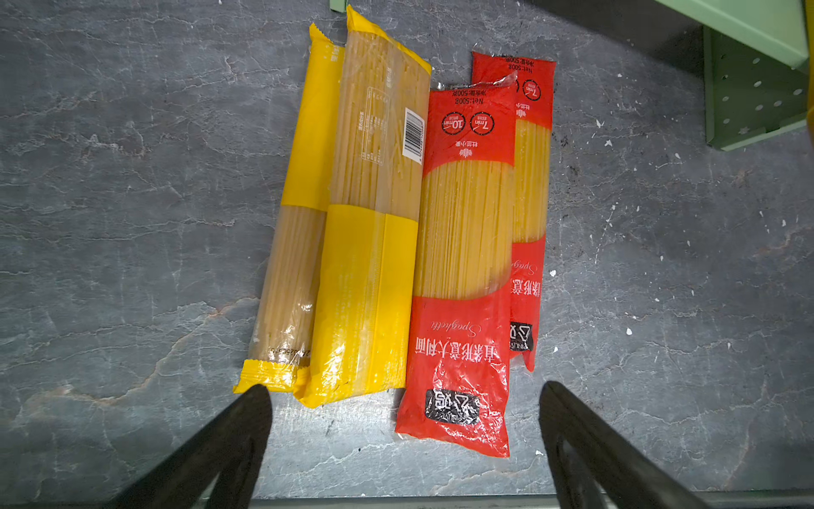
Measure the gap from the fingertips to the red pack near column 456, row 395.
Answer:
Distance is 13.7 centimetres.
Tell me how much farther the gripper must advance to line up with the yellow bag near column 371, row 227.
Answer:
About 12.8 centimetres.
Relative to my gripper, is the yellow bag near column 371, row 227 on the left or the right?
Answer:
From what I can see, left.
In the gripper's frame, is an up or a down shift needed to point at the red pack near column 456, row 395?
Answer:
You'd move down.
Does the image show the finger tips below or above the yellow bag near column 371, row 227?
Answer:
In the image, the finger tips are below the yellow bag near column 371, row 227.
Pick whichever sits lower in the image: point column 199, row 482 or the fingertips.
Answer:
In the image, point column 199, row 482 appears lower than the fingertips.
